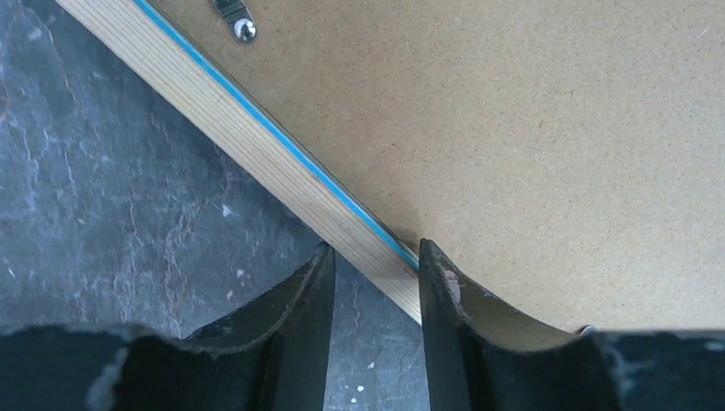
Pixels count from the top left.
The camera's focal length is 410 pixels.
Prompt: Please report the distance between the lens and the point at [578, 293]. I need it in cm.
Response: ~17.4 cm.

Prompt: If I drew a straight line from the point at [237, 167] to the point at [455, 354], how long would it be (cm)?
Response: ~10.7 cm.

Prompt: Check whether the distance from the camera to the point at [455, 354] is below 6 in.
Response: Yes.

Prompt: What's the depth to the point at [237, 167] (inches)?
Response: ~5.9 in.

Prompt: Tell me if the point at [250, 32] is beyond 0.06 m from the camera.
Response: Yes.

